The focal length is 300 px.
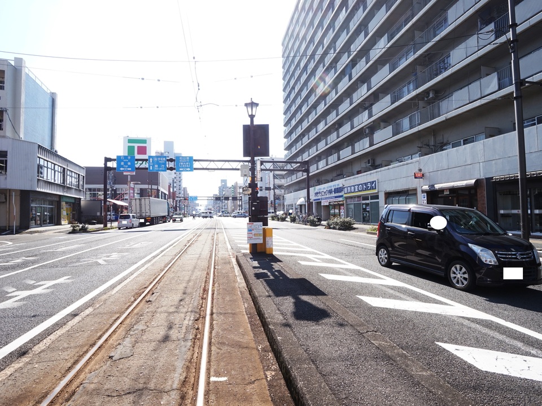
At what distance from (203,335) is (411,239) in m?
5.51

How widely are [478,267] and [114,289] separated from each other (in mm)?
7201

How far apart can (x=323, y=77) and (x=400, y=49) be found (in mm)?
17029

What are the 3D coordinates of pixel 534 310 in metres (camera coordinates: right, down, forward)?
(4.13, 1.68, 4.75)

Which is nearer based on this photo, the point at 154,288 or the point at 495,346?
the point at 495,346

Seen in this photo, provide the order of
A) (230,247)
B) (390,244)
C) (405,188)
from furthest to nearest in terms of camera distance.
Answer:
(405,188) > (230,247) > (390,244)

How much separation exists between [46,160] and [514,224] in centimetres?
3845

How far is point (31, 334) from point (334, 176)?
38655mm

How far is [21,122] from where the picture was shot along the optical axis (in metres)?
35.2

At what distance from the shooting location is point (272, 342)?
11.9 feet

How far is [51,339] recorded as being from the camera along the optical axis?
3887 millimetres

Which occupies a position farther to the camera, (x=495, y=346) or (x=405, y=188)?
(x=405, y=188)

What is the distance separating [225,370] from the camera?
3094 millimetres

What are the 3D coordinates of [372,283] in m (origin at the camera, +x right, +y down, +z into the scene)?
(2.23, 1.76, 6.63)

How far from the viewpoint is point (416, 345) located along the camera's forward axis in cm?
353

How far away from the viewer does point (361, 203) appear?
99.8 ft

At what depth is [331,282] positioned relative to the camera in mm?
6723

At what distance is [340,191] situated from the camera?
1374 inches

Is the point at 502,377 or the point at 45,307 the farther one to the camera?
the point at 45,307

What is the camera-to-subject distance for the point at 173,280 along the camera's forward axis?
7242 mm

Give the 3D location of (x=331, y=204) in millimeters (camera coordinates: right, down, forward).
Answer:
(7774, 253, 38844)

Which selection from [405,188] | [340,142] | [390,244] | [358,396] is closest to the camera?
[358,396]

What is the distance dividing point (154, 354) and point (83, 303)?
279cm
